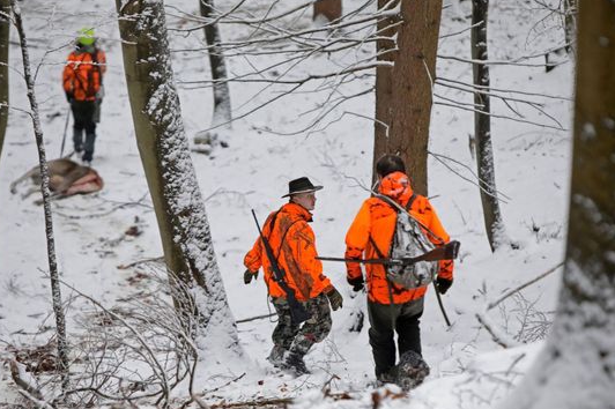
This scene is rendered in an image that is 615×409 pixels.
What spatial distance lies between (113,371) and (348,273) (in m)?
2.40

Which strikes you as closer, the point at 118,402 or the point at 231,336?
the point at 118,402

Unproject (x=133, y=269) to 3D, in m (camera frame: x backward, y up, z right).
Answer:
(-21.43, -0.92, -2.46)

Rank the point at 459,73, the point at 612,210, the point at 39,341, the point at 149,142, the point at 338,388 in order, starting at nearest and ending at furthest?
the point at 612,210 < the point at 338,388 < the point at 149,142 < the point at 39,341 < the point at 459,73

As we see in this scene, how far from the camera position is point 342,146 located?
93.4 feet

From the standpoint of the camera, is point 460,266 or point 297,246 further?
point 460,266

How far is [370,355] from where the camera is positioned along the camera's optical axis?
49.3 ft

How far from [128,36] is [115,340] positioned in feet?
12.9

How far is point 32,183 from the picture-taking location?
2681 centimetres

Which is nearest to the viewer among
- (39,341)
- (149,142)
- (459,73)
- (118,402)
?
(118,402)

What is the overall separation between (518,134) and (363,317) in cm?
1224

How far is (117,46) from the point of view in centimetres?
4000

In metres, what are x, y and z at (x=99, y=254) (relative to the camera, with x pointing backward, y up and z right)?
(-22.38, -0.74, -3.06)

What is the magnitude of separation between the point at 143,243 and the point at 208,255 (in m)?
9.01

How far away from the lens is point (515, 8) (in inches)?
1451

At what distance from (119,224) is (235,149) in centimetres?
561

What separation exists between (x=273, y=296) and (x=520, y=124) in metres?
15.5

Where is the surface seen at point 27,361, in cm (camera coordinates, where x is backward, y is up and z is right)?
(-1488, -154, -275)

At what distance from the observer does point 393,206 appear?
1091cm

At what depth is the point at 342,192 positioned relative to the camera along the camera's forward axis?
2532 cm

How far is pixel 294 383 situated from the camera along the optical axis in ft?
42.3

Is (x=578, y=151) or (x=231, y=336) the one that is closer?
(x=578, y=151)

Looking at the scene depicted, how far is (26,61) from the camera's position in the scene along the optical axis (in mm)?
13142
